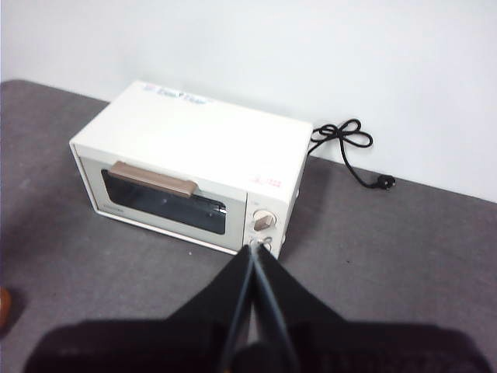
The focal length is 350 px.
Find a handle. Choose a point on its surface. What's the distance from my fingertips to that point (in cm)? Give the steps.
Where the fingertips would meet: at (257, 269), depth ≈ 12.3 cm
Handle: at (183, 188), depth ≈ 52.1 cm
Ahead = object depth - fingertip depth = 52.1 - 12.3 = 39.8 cm
Right of the fingertips ≈ -10.7 cm
Down from the fingertips ≈ -2.5 cm
Straight-line distance = sqrt(ahead^2 + right^2 + down^2) = sqrt(39.8^2 + (-10.7)^2 + (-2.5)^2) = 41.3 cm
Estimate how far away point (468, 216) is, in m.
0.809
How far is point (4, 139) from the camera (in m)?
0.832
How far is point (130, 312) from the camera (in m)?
0.575
